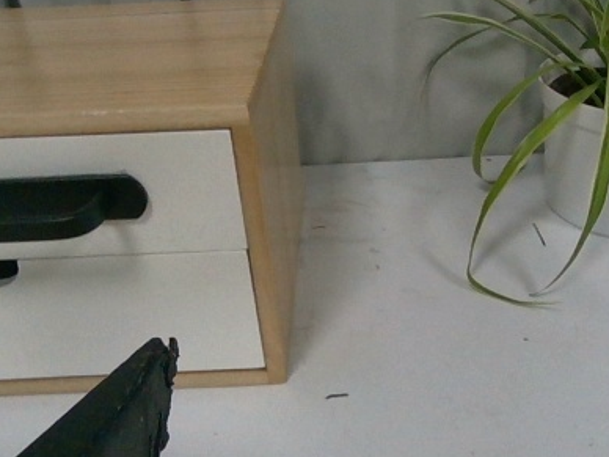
What's the distance between the point at (559,445) and the point at (601,333)? In centimetres, please. Answer: 11.5 centimetres
What's the distance between the point at (91,211) and the point at (236,255)? In centimetres, please. Answer: 8.6 centimetres
What's the distance between the point at (311,19) and the point at (206,230)? In centimetres, please. Answer: 32.7 centimetres
